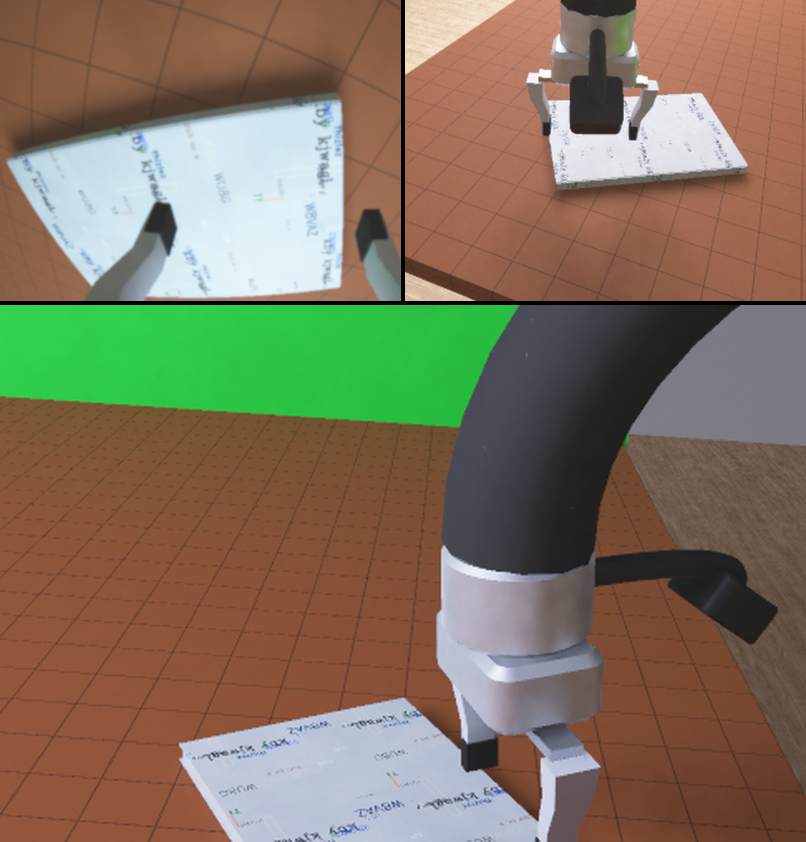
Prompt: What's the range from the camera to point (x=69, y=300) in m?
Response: approx. 0.328 m

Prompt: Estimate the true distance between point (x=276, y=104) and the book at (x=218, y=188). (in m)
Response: approx. 0.060 m

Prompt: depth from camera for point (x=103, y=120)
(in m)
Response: approx. 0.178 m

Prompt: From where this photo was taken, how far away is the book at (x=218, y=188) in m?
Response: approx. 0.172 m

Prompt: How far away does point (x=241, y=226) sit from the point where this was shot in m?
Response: approx. 0.185 m

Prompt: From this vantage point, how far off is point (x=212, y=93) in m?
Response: approx. 0.156 m

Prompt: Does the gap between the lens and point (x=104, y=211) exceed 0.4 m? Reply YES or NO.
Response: NO

